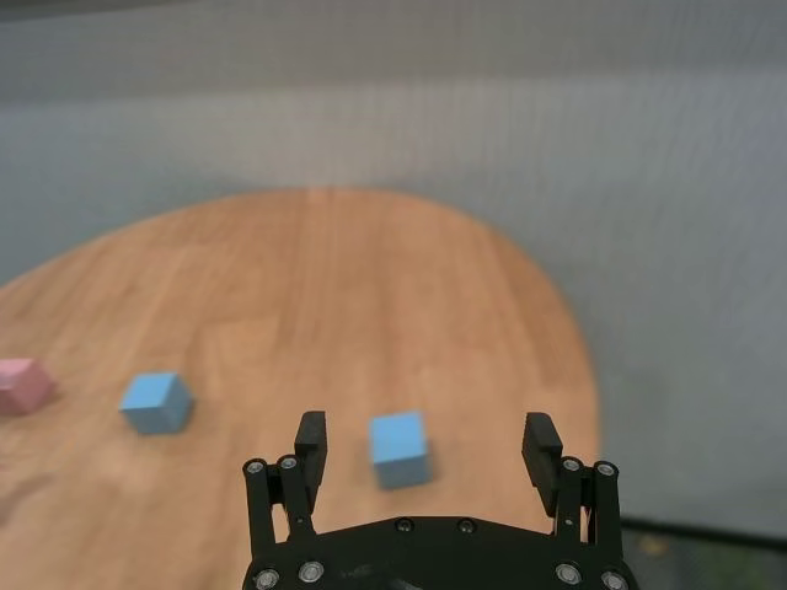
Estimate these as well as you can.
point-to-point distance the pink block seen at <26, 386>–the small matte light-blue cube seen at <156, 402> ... 12.7cm
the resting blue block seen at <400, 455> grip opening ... 3.1cm
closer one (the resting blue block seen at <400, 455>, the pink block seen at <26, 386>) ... the resting blue block
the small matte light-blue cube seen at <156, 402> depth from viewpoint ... 31.9cm
